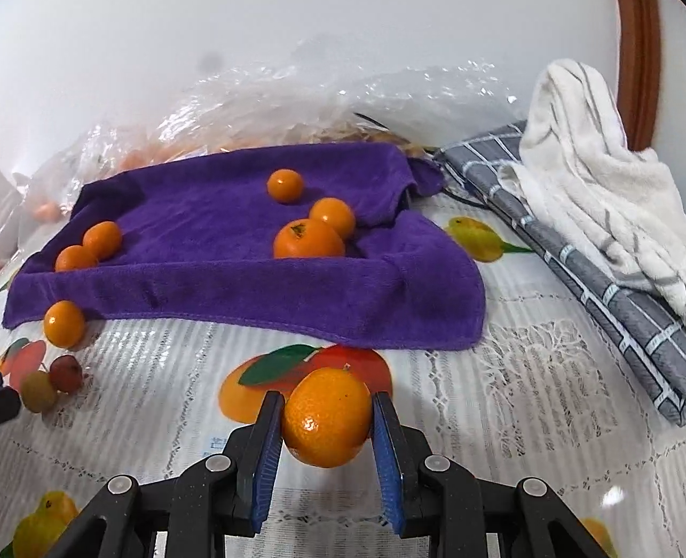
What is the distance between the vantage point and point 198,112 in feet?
1.168

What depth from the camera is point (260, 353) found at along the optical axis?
16.5 cm

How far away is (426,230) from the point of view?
0.579ft

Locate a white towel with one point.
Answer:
(609, 204)

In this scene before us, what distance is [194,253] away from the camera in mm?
236

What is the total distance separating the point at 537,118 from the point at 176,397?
0.403 metres

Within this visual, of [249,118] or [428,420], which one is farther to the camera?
[249,118]

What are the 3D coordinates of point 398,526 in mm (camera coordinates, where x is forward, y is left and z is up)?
(59, -14, -55)

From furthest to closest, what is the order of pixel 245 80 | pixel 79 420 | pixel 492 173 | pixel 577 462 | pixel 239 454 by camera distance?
pixel 245 80 > pixel 492 173 > pixel 79 420 > pixel 577 462 > pixel 239 454

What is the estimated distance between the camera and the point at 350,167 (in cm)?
31.7

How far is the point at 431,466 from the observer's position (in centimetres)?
7.0

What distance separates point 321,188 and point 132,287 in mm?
194

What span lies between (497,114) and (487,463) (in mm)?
342

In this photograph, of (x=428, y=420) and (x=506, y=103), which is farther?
(x=506, y=103)

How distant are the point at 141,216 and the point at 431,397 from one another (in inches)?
12.90

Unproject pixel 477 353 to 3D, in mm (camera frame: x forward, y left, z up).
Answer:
(158, -70, -37)

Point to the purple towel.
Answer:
(235,279)

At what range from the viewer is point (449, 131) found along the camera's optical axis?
33.7cm

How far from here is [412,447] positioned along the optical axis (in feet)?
0.263

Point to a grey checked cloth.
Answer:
(641, 322)
